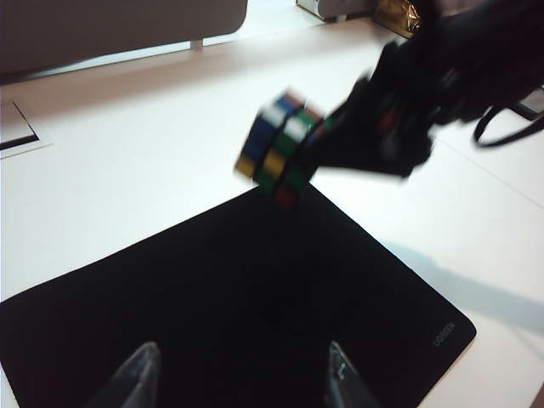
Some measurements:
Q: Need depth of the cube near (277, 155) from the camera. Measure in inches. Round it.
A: 11 in
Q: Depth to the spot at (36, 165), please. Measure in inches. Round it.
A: 18 in
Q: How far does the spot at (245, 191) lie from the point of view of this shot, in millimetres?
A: 483 mm
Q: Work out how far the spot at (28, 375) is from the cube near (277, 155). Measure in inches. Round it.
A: 10 in
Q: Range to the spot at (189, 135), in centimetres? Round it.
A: 54 cm
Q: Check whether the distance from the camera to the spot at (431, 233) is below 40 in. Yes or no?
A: Yes
